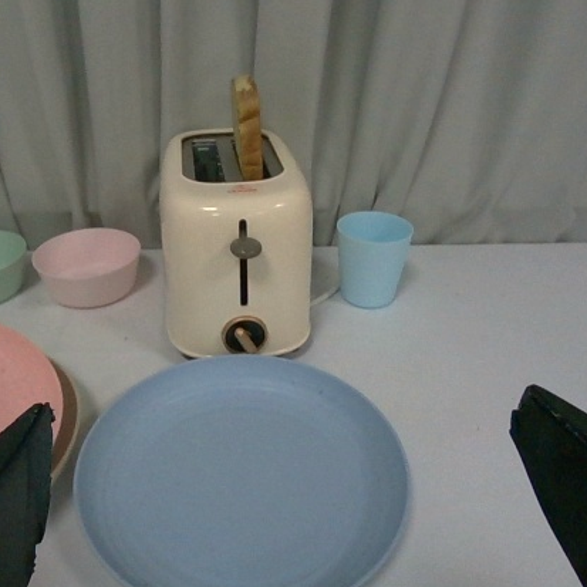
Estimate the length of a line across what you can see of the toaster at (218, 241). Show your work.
True span ≈ 12.5 cm
Edge pixels: (162, 243), (311, 240)
Span in the image = √((311 - 162)² + (243 - 240)²) = 149 px
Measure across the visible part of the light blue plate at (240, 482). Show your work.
True span ≈ 22.2 cm
Edge pixels: (76, 484), (407, 484)
Span in the image = 407 - 76 = 331 px
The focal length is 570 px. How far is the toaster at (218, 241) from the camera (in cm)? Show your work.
Distance = focal length × true span / span in the image = 570 × 12.5 / 149 = 47.8 cm
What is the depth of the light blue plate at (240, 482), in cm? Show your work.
Distance = focal length × true span / span in the image = 570 × 22.2 / 331 = 38.2 cm
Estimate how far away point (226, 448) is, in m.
0.430
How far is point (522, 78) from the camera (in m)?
0.596
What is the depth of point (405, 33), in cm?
56.1
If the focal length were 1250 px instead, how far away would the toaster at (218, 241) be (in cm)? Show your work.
Distance = focal length × true span / span in the image = 1250 × 12.5 / 149 = 104.9 cm
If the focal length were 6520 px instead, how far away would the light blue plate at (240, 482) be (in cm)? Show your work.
Distance = focal length × true span / span in the image = 6520 × 22.2 / 331 = 437.3 cm
